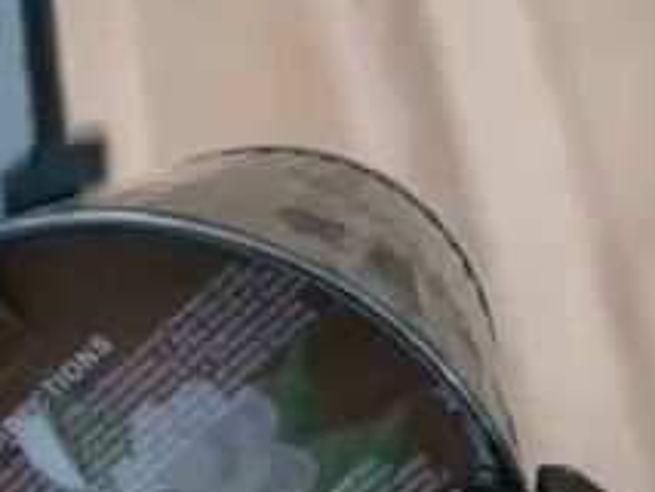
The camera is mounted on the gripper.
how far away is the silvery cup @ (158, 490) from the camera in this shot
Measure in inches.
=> About 5 in.
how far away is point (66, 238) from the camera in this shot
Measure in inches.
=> About 5 in.
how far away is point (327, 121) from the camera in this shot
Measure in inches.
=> About 17 in.
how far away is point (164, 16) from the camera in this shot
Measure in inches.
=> About 19 in.
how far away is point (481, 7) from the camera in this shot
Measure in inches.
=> About 16 in.
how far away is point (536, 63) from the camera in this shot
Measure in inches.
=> About 15 in.
